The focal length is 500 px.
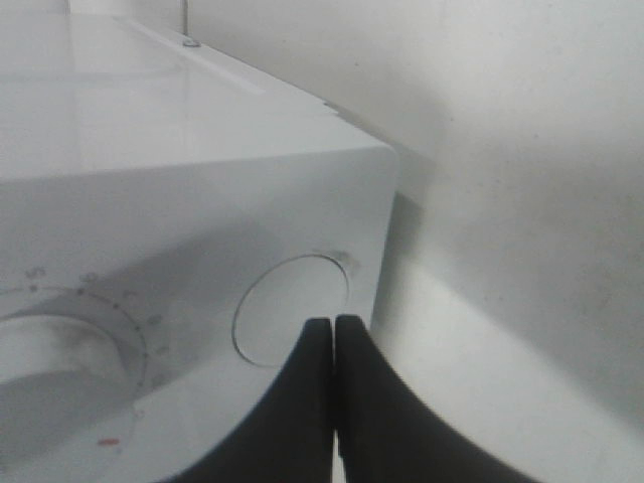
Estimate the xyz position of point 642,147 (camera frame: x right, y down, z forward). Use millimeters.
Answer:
(63, -15, 100)

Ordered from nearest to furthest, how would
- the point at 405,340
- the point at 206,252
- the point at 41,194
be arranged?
the point at 41,194
the point at 206,252
the point at 405,340

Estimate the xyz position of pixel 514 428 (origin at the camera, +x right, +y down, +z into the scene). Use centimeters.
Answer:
(5.0, 5.4, 13.2)

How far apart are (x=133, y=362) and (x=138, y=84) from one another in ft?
0.309

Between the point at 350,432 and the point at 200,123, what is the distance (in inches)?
3.48

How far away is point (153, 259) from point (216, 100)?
0.072m

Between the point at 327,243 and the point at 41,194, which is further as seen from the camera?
the point at 327,243

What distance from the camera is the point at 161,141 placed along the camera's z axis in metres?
0.118

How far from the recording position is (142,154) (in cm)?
10.9

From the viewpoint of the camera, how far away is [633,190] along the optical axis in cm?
10.2

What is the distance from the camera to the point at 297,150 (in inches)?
4.80

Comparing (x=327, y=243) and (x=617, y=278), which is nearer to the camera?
(x=617, y=278)

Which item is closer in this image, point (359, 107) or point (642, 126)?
point (642, 126)

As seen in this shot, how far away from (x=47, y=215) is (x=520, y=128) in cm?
10.7

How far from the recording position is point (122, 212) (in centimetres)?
10.1

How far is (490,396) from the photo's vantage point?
13.8 centimetres

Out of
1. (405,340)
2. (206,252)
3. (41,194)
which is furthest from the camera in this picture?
(405,340)

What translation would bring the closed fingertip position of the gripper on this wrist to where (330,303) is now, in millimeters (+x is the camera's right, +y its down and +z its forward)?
(2, -9, 21)

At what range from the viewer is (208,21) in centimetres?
31.5

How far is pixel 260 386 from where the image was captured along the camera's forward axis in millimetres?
143

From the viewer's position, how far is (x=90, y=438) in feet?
0.338

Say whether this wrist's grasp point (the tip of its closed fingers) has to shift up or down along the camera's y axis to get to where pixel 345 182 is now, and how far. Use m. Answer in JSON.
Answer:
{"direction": "up", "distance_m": 0.041}

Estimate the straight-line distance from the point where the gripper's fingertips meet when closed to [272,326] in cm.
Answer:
1.9

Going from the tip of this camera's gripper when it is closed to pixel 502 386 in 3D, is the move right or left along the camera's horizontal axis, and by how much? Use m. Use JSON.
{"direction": "right", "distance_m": 0.048}

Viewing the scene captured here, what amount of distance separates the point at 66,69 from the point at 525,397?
17.1 cm

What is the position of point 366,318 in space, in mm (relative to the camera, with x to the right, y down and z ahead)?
(14, 29, 153)
